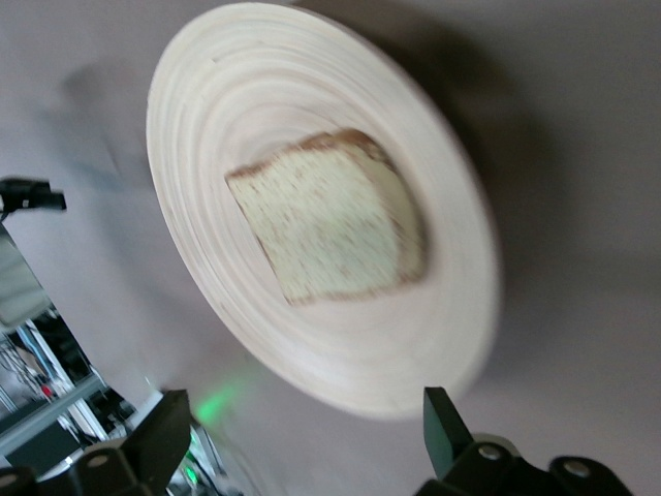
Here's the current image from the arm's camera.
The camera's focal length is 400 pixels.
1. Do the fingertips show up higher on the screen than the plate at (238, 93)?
no
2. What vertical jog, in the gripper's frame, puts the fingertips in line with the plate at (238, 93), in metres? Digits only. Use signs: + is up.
0.151
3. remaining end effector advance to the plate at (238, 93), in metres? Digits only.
0.120
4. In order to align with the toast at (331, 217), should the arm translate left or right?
right
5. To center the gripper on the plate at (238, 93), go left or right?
left
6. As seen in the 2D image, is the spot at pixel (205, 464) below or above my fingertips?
below
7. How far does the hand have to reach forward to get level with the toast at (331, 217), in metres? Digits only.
0.106
